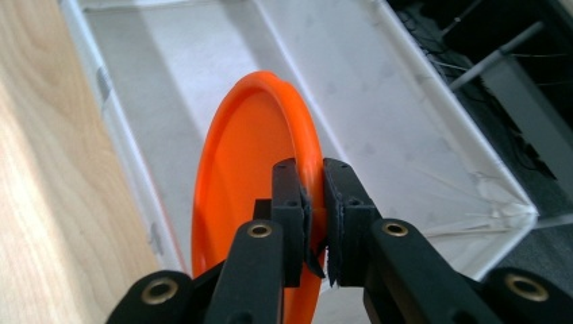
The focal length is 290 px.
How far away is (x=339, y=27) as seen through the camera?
1.206ft

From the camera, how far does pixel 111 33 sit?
0.390 meters

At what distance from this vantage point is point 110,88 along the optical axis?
163mm

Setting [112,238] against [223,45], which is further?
[223,45]

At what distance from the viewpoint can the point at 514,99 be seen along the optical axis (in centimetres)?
135.4

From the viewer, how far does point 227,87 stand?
41.6 cm

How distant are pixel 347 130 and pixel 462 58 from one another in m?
2.011

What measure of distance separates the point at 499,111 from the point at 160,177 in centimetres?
213.2

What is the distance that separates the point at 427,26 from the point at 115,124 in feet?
7.673

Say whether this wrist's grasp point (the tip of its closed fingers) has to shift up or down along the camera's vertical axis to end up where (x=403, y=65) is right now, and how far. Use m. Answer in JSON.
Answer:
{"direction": "up", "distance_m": 0.109}

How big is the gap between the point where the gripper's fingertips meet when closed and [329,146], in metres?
0.330

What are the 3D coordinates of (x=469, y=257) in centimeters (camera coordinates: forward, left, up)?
(23.9, -15.0, -7.8)

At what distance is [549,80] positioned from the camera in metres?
1.340

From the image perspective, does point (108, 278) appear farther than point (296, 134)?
Yes

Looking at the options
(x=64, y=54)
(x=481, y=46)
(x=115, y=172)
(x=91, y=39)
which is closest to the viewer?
(x=91, y=39)

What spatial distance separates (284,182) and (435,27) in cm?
241.1

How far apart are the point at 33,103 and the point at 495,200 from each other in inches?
19.46

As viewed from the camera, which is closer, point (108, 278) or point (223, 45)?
point (108, 278)

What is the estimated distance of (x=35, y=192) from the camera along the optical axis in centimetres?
29.8

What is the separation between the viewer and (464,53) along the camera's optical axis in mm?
1887

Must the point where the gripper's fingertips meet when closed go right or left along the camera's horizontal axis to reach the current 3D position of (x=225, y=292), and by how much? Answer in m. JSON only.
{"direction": "left", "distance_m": 0.020}

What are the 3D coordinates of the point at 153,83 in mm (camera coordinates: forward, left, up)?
(383, 173, 103)

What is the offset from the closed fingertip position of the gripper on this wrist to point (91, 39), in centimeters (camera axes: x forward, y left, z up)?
(5.9, 12.3, 7.8)

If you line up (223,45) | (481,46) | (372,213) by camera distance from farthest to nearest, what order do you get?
(481,46), (223,45), (372,213)

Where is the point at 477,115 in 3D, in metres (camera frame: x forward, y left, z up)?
(1.764, -1.159, 0.281)

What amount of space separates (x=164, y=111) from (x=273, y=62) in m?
0.184

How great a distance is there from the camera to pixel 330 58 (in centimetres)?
40.0
